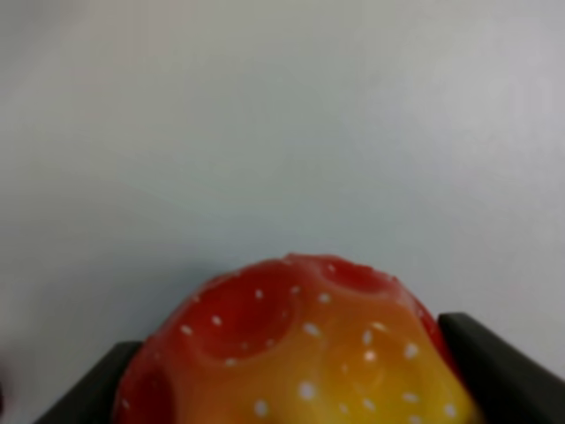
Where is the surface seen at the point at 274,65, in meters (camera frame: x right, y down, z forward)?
(-0.002, -0.038, 0.143)

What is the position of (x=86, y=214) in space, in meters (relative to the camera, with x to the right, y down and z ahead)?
(-0.050, 0.001, 0.140)

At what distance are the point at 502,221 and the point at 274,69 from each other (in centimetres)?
7.7

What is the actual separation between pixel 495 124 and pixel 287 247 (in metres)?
0.07

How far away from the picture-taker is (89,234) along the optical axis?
0.14m

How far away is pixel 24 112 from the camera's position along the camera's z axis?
13.6 cm

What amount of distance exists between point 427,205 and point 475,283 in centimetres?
2.7

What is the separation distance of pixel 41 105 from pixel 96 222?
0.105ft

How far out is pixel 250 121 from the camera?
0.14 meters

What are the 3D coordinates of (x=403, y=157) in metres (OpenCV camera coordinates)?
(0.034, -0.014, 0.149)

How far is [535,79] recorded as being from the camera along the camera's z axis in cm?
15.2

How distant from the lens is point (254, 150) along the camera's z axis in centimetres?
14.4

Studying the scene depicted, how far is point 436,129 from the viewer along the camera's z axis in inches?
5.88

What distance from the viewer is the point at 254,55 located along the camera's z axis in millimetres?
142

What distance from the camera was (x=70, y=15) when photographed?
0.14 metres

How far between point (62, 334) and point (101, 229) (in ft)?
0.10

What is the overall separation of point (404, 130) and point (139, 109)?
2.81 inches

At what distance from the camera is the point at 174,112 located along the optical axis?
140 millimetres
